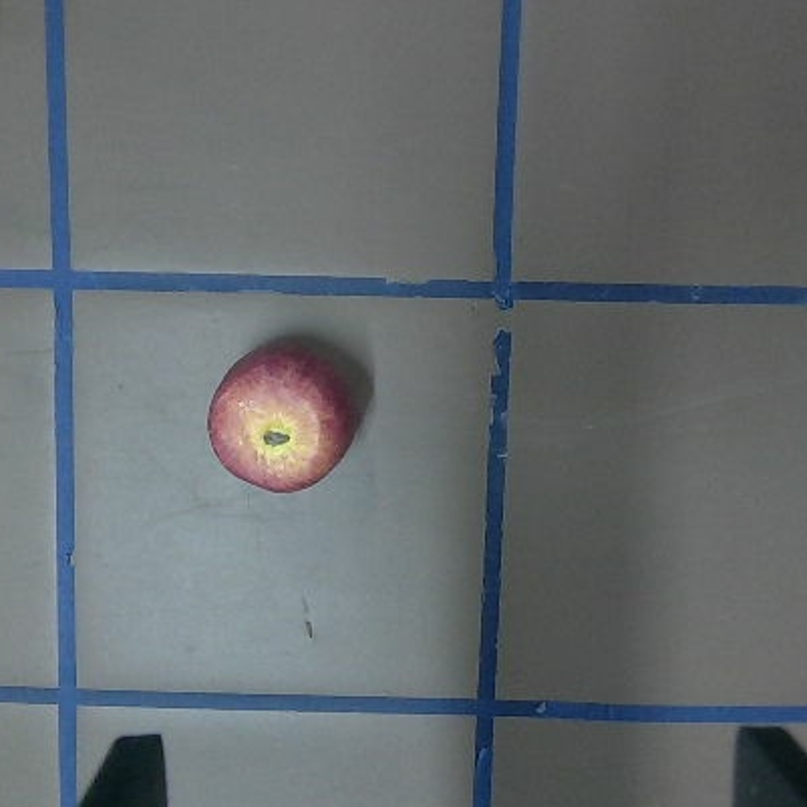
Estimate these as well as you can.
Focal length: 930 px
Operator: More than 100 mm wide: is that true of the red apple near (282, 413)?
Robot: No
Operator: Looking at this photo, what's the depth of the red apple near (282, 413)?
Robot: 45.2 cm
